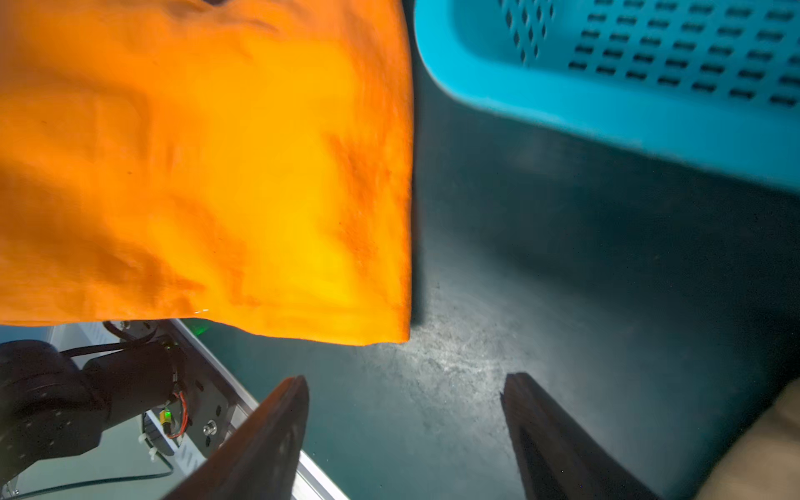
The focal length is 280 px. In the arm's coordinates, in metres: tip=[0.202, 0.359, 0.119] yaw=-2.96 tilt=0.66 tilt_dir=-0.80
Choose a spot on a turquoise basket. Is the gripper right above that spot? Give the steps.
Turquoise basket: pixel (668, 78)
Going straight down, the gripper lands at: (468, 335)
Gap right in the picture ≈ 0.113 m
Gap up in the picture ≈ 0.143 m
Picture right, in the arm's axes = (cos(yaw), sin(yaw)) = (cos(-2.96), sin(-2.96)) = (-0.984, -0.181)
Picture up, in the arm's axes = (-sin(yaw), cos(yaw)) = (0.181, -0.984)
Move = gap right · picture right + gap up · picture up = 0.113 · (-0.984, -0.181) + 0.143 · (0.181, -0.984) = (-0.085, -0.161) m
New position = tip + move = (0.202, 0.359) + (-0.085, -0.161) = (0.117, 0.198) m
Distance to move = √((-0.085)² + (-0.161)²) = 0.182 m
Lined up (within 0.02 m)? 0.182 ≥ 0.02, so no
